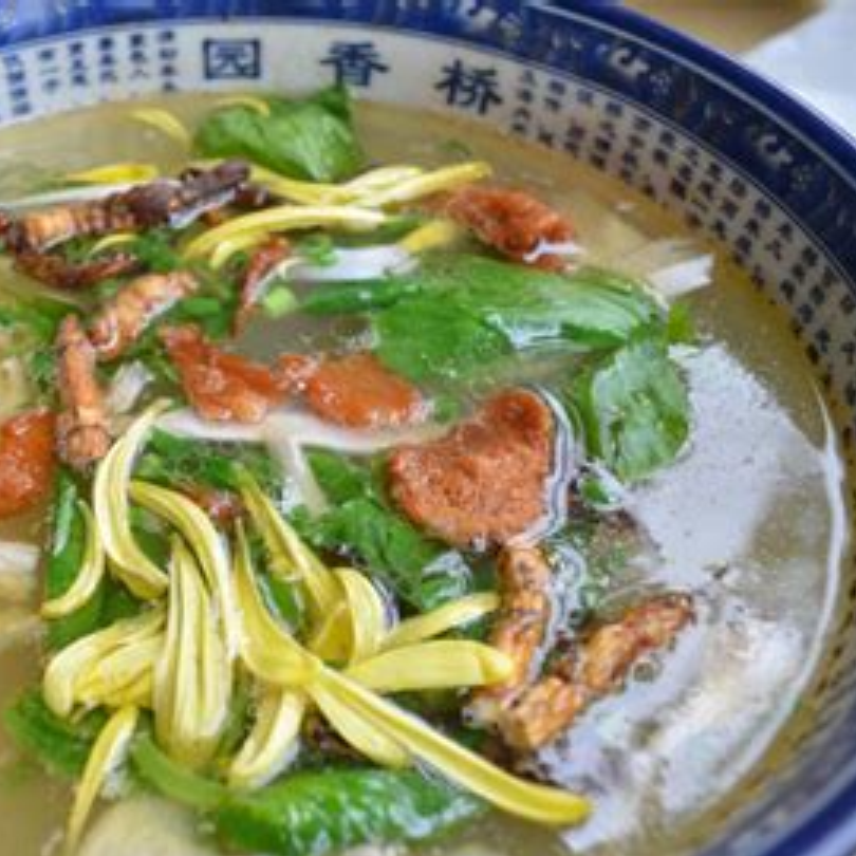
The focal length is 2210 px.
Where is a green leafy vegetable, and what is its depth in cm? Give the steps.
Location: (486, 315)
Opposite edges: (309, 312), (657, 312)
Apparent size = 657 - 309 = 348 px
Real size ≈ 7.0 cm
Depth = focal length * real size / apparent size = 2210 * 7.0 / 348 = 44.5 cm
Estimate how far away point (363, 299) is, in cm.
45.3
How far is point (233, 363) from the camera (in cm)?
44.1
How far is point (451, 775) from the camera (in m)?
0.369
